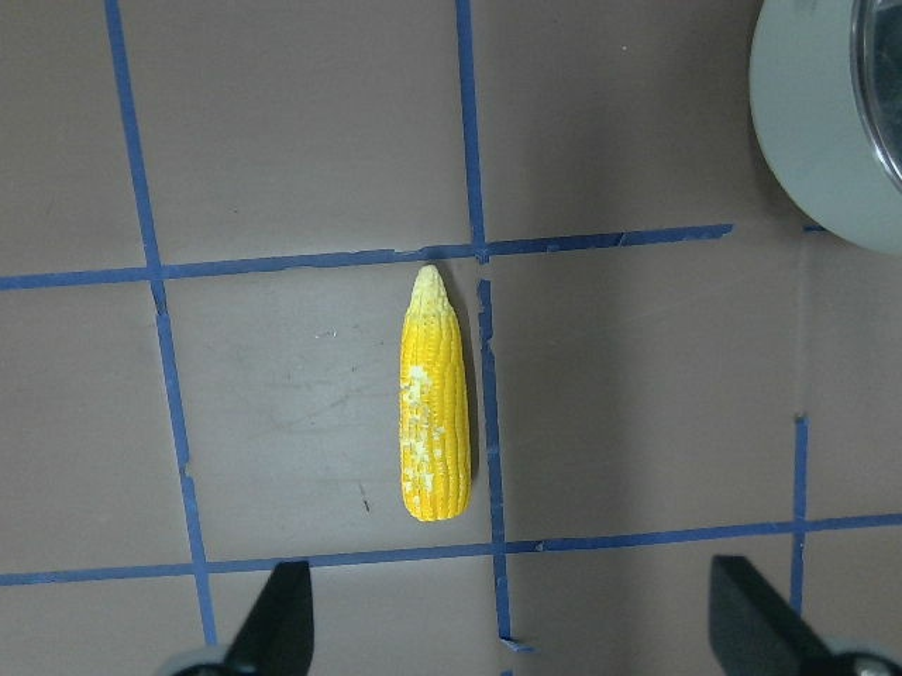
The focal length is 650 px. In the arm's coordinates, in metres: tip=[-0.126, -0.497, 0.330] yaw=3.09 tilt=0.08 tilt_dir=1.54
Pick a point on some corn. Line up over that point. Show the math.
Corn: pixel (433, 426)
Going straight down, the gripper lands at: (470, 333)
Offset right in the image ~ -0.028 m
Offset up in the image ~ -0.061 m
Image right, in the arm's axes = (cos(yaw), sin(yaw)) = (cos(3.09), sin(3.09)) = (-0.999, 0.052)
Image up, in the arm's axes = (-sin(yaw), cos(yaw)) = (-0.052, -0.999)
Move = offset right * image right + offset up * image up = -0.028 * (-0.999, 0.052) + (-0.061) * (-0.052, -0.999) = (0.031, 0.059) m
Goal = tip + move = (-0.126, -0.497) + (0.031, 0.059) = (-0.095, -0.438) m
Length of the move = sqrt(0.031**2 + 0.059**2) = 0.067 m
Lined up before moving (within 0.02 m)? 0.067 >= 0.02, so no
